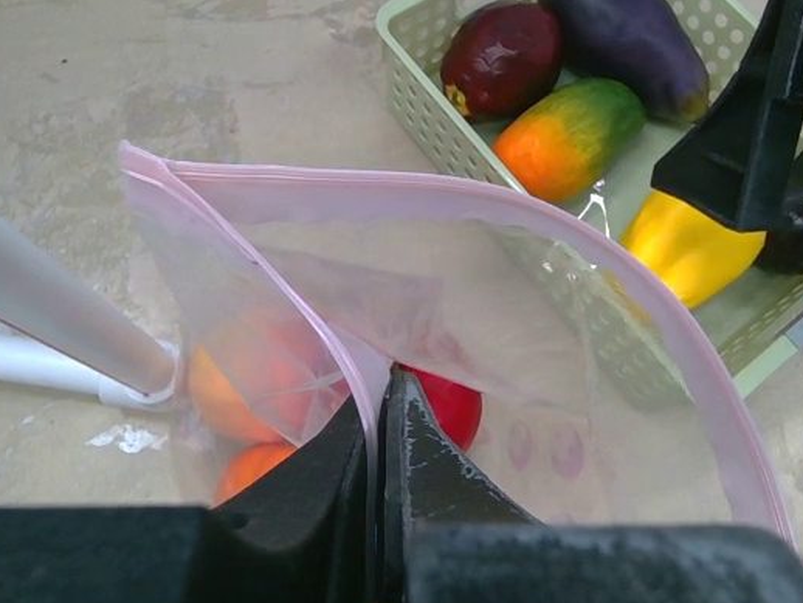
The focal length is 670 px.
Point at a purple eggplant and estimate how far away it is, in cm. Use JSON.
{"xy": [627, 44], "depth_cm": 43.1}
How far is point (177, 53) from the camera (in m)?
0.464
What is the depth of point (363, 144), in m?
0.455
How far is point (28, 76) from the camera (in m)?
0.445
